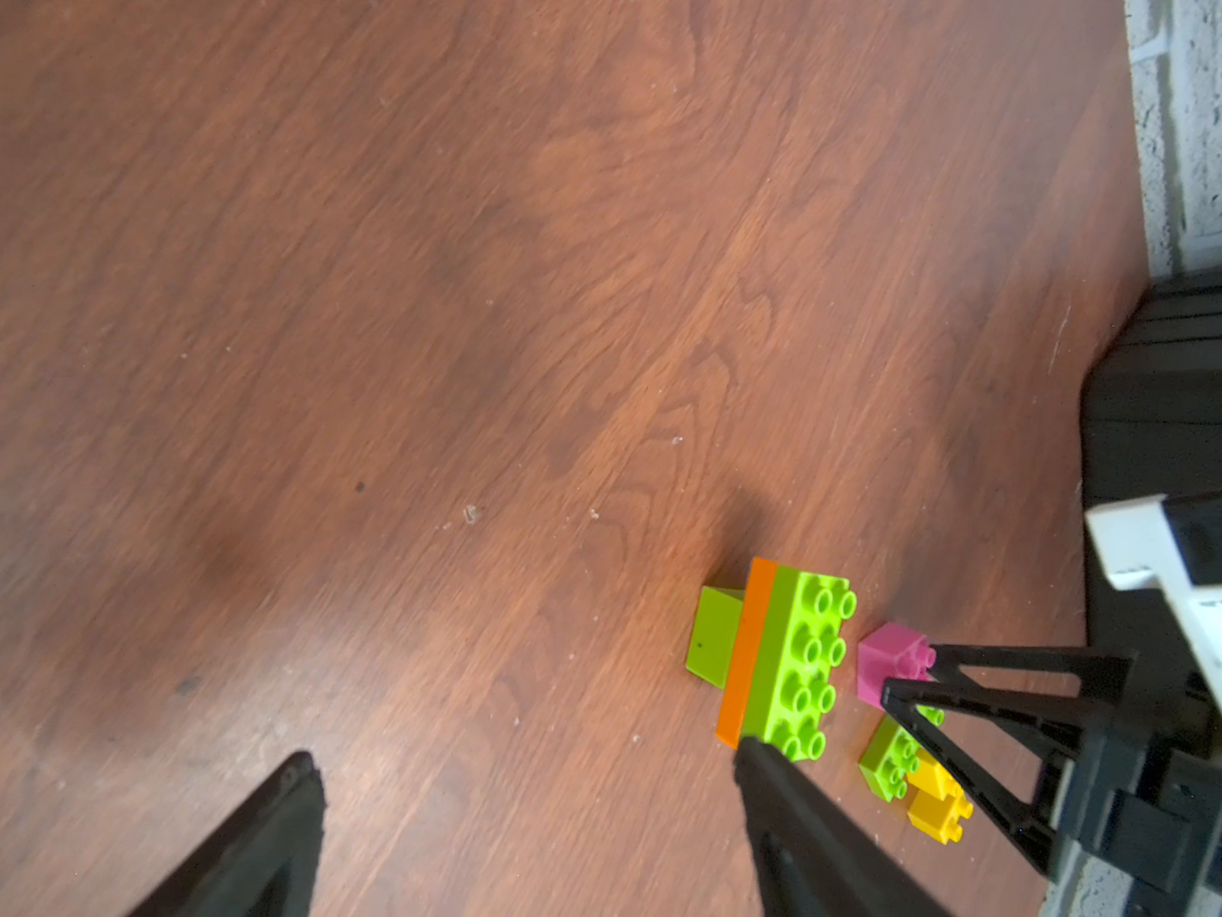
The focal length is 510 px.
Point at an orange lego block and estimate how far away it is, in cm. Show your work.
Position in the image: (764, 568)
Edges: (725, 742), (765, 559)
Span in pixels = sqrt((765 - 725)**2 + (742 - 559)**2) = 187 px
True span ~ 6.4 cm
Depth = focal length * true span / span in pixels = 510 * 6.4 / 187 = 17.5 cm
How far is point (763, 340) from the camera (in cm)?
20.9
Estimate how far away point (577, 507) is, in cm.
17.2
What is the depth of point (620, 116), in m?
0.163
